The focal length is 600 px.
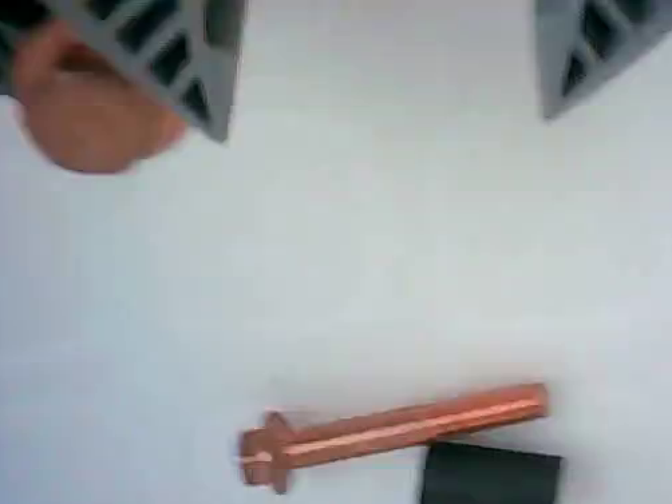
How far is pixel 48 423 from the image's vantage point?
0.25 metres

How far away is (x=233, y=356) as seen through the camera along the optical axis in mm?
263

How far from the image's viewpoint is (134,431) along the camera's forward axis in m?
0.25

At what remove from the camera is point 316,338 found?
26.4cm

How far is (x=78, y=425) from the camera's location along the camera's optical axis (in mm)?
252

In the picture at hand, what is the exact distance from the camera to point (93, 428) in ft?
0.83

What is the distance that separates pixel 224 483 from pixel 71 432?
0.07 m

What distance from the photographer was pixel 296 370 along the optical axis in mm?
261

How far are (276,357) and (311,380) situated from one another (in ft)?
0.06

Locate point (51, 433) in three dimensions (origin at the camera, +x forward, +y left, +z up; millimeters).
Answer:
(250, 117, -75)

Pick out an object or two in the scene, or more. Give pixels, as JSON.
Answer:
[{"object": "loose copper bolt", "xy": [396, 427]}, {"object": "loose black sleeve", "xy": [490, 487]}]

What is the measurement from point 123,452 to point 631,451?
0.21 metres

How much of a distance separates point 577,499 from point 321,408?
10.8cm

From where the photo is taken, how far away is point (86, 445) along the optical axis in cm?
24.9

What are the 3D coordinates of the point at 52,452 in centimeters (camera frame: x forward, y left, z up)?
(24.8, 11.5, -8.1)
